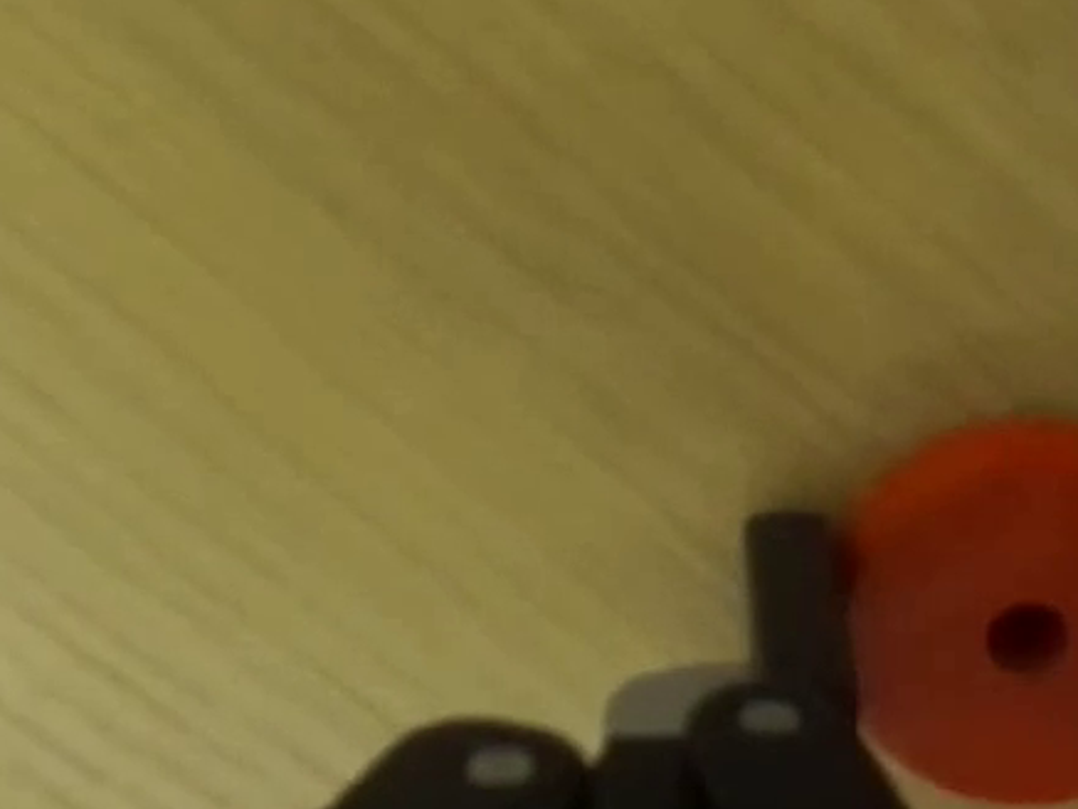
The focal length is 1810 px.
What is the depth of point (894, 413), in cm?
16.6
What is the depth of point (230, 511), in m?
0.173
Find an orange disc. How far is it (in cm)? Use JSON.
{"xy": [1032, 538], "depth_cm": 15.7}
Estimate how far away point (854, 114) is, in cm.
15.6
